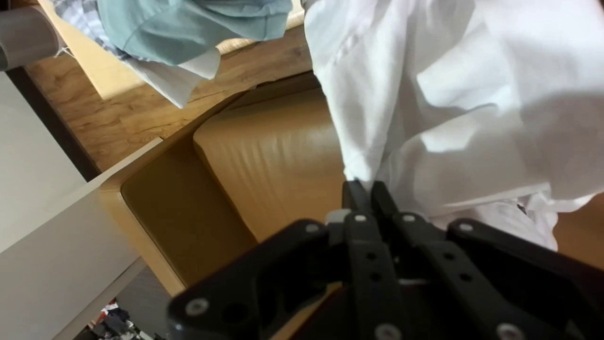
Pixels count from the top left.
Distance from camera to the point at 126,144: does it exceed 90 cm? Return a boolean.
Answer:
True
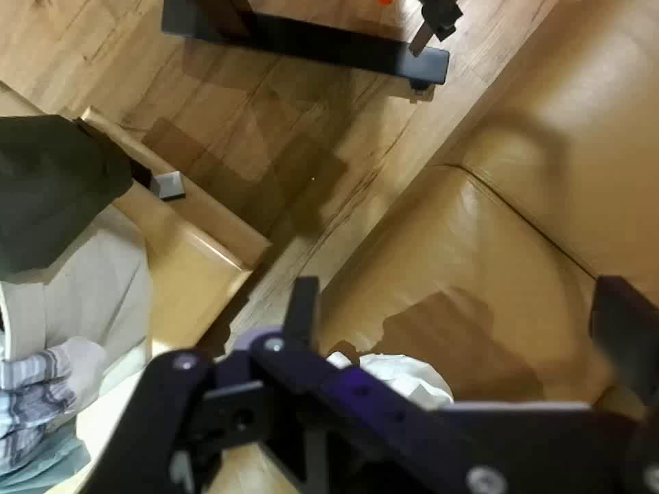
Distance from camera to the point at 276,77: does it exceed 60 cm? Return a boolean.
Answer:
True
